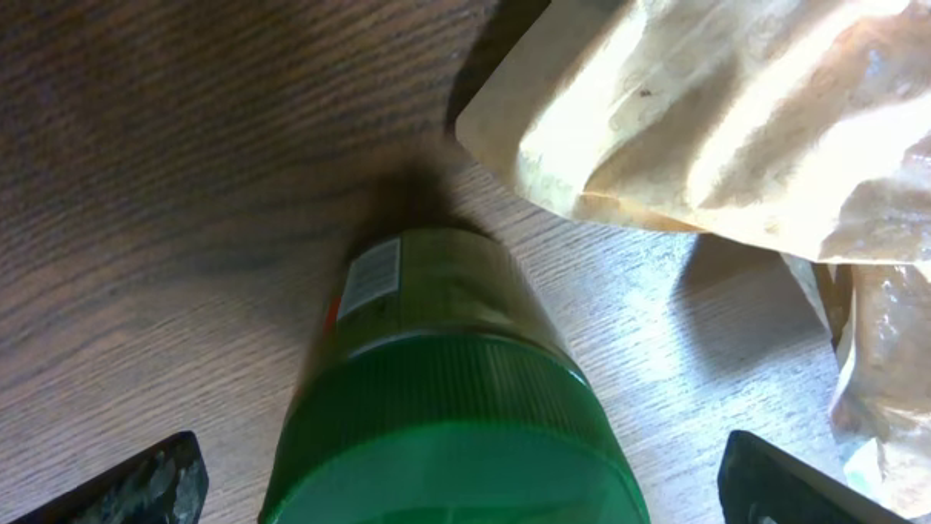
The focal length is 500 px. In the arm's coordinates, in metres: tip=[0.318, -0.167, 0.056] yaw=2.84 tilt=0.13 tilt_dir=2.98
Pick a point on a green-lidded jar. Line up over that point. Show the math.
Green-lidded jar: at (450, 455)
Going straight down, the gripper lands at: (464, 458)
Offset right in the image ≈ -0.003 m
Offset up in the image ≈ 0.018 m
Image right, in the arm's axes = (cos(yaw), sin(yaw)) = (cos(2.84), sin(2.84)) = (-0.955, 0.297)
Image up, in the arm's axes = (-sin(yaw), cos(yaw)) = (-0.297, -0.955)
Move = offset right × image right + offset up × image up = -0.003 × (-0.955, 0.297) + 0.018 × (-0.297, -0.955) = (-0.002, -0.018) m
New position = tip + move = (0.318, -0.167) + (-0.002, -0.018) = (0.316, -0.185) m
Distance to move = √((-0.002)² + (-0.018)²) = 0.018 m
Lined up before the move (within 0.02 m)? 0.018 < 0.02, so yes
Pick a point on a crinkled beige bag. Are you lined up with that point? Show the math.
Crinkled beige bag: at (748, 120)
Going straight down, the gripper lands at: (464, 458)
Offset right in the image ≈ 0.065 m
Offset up in the image ≈ 0.058 m
Image right, in the arm's axes = (cos(yaw), sin(yaw)) = (cos(2.84), sin(2.84)) = (-0.955, 0.297)
Image up, in the arm's axes = (-sin(yaw), cos(yaw)) = (-0.297, -0.955)
Move = offset right × image right + offset up × image up = 0.065 × (-0.955, 0.297) + 0.058 × (-0.297, -0.955) = (-0.079, -0.036) m
New position = tip + move = (0.318, -0.167) + (-0.079, -0.036) = (0.239, -0.203) m
Distance to move = √((-0.079)² + (-0.036)²) = 0.087 m
Lined up (within 0.02 m)? 0.087 ≥ 0.02, so no
